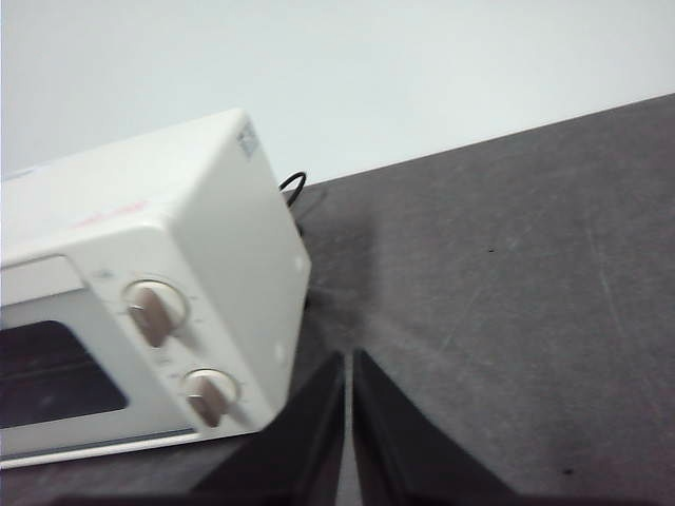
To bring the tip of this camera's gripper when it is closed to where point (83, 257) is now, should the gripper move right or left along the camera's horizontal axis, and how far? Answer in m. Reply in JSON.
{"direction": "left", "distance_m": 0.147}

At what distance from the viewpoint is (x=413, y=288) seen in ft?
1.549

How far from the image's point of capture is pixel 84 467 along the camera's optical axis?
0.393m

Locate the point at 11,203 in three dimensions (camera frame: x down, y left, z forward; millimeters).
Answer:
(-37, 257, 366)

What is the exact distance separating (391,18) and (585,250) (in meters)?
0.390

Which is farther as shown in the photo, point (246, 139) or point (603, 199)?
point (603, 199)

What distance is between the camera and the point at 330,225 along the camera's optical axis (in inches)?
24.80

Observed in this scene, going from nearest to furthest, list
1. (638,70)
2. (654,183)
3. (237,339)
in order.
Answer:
1. (237,339)
2. (654,183)
3. (638,70)

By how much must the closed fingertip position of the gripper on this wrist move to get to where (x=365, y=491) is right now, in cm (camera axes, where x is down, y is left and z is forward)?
(2.4, -0.3, -1.7)

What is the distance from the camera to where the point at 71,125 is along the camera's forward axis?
73.4 cm

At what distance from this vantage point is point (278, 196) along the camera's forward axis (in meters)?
0.440

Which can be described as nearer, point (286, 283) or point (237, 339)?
point (237, 339)

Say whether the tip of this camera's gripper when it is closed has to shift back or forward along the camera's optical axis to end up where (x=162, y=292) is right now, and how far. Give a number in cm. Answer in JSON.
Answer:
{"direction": "forward", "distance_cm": 15.1}

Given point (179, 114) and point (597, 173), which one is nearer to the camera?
point (597, 173)

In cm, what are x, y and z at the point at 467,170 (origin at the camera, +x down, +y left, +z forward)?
(-11.2, -16.7, 65.4)

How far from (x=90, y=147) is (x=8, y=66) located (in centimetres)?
14.9

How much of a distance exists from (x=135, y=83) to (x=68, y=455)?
52.0 centimetres

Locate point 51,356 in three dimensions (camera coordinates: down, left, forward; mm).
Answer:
(72, 203, 328)

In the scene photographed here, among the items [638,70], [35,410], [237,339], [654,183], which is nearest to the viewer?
[237,339]

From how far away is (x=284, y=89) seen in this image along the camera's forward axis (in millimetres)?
684

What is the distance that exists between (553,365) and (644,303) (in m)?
0.097

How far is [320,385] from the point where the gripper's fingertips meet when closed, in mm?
24

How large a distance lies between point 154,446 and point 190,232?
0.624 ft

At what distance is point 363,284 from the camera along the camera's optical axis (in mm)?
500

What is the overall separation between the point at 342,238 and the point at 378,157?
0.200 metres

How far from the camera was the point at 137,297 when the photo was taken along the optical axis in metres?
0.269

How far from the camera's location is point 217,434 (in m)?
0.345
